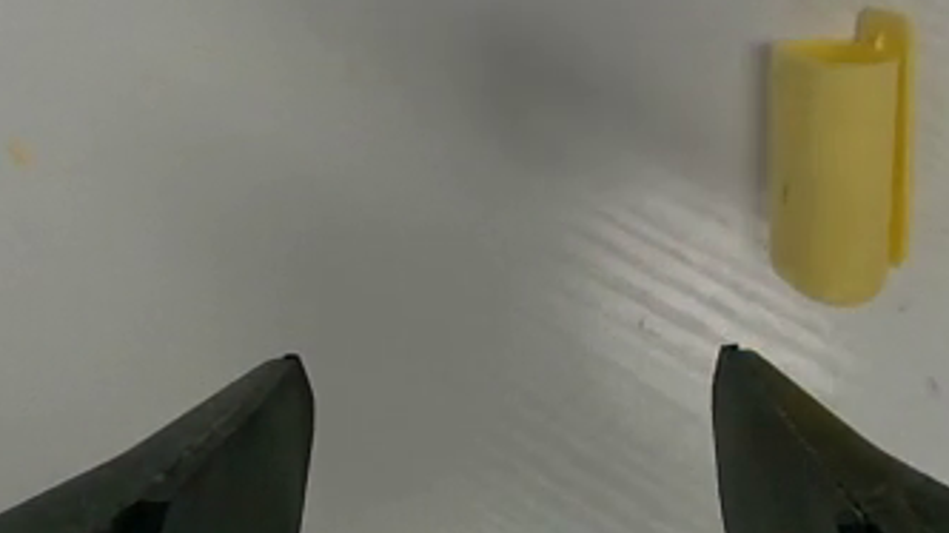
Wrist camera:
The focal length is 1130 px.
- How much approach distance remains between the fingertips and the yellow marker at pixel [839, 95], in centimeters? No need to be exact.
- Still 5 cm.
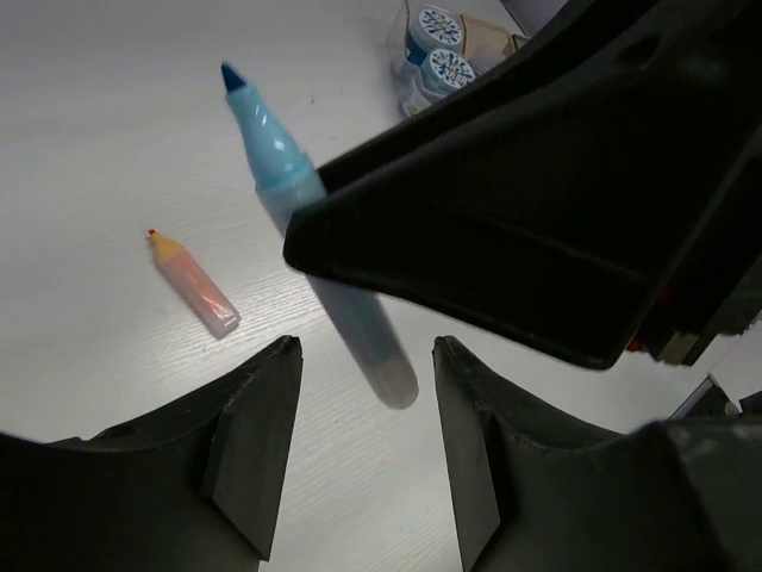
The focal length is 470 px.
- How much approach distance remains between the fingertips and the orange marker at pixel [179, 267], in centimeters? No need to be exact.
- Still 16 cm.
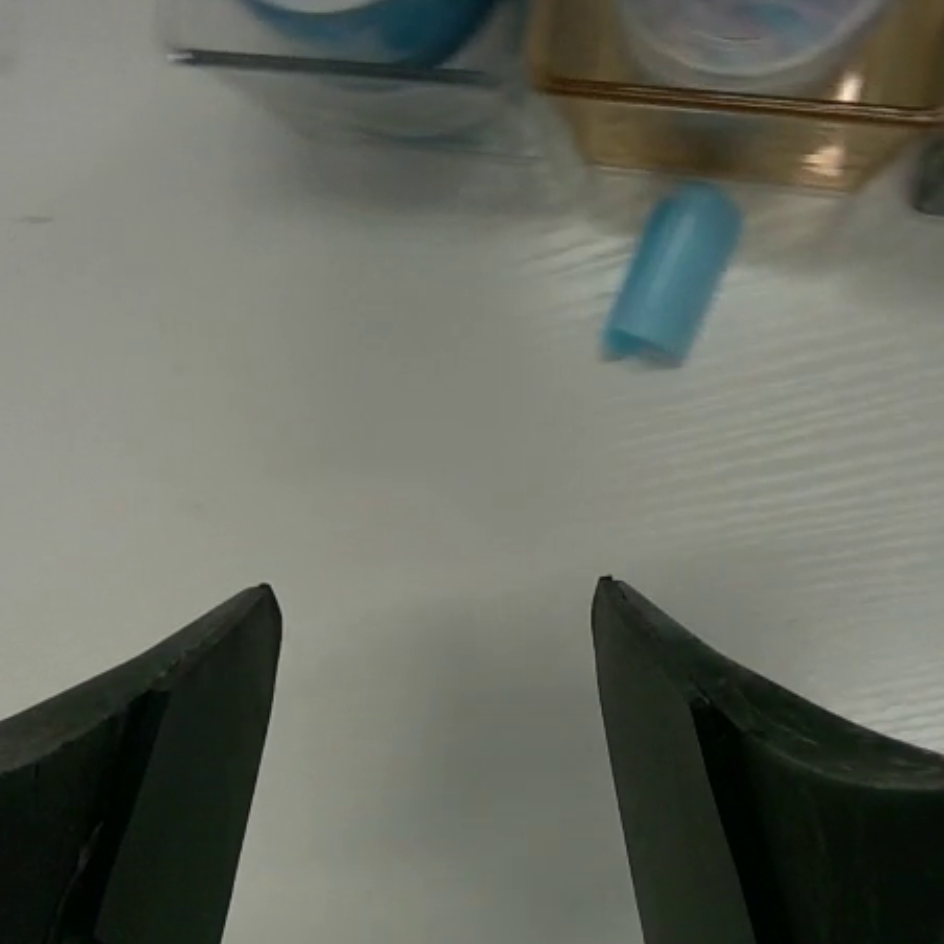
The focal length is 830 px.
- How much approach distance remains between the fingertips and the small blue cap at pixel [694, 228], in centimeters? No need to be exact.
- Still 11 cm.
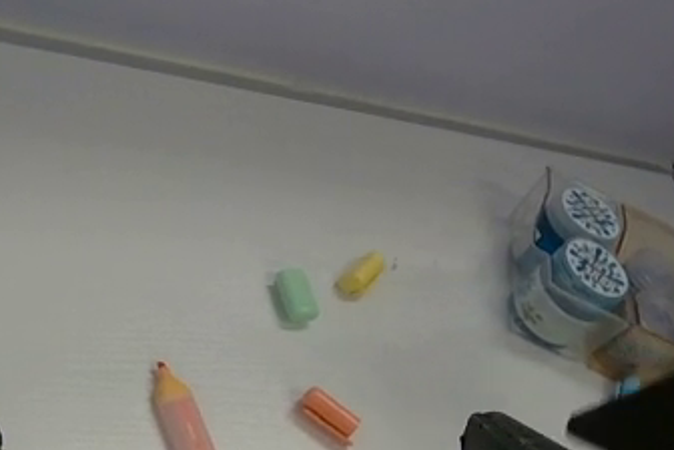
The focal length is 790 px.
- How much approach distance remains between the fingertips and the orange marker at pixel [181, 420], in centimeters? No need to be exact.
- Still 18 cm.
